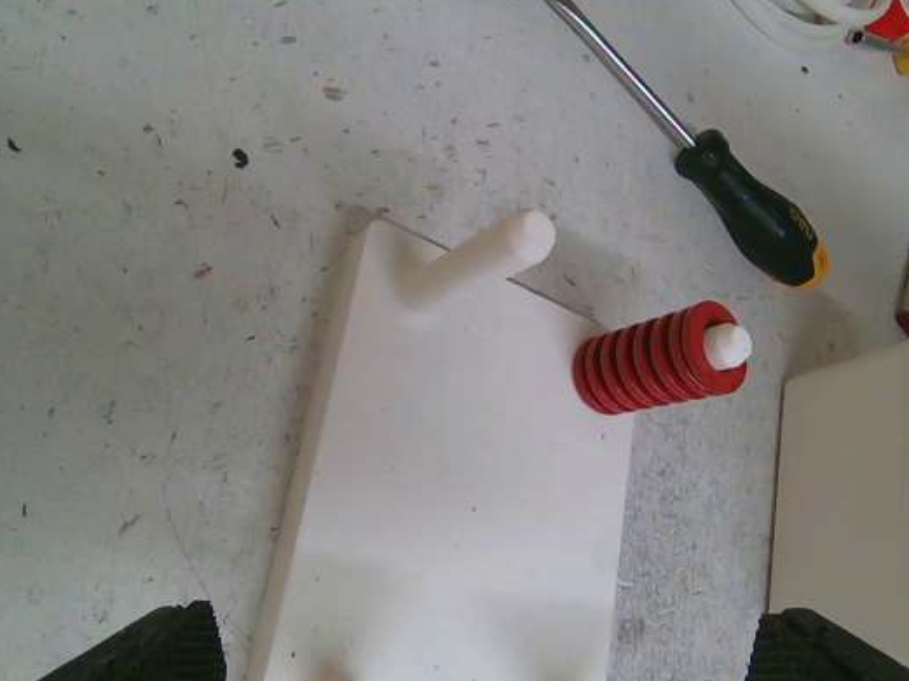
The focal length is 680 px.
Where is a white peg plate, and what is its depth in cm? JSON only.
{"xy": [461, 557], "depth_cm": 20.6}
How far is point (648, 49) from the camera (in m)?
0.322
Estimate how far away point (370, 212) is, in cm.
22.2
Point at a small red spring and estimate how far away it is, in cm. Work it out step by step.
Position in the image: (653, 360)
Opposite edges: (647, 320), (667, 405)
Size in the image = √((667 − 647)² + (405 − 320)²) = 87 px
Real size ≈ 2.8 cm
Depth = focal length × real size / size in the image = 680 × 2.8 / 87 = 21.9 cm
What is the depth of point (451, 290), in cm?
19.1
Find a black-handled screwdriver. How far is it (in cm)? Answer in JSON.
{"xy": [740, 173], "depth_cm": 31.5}
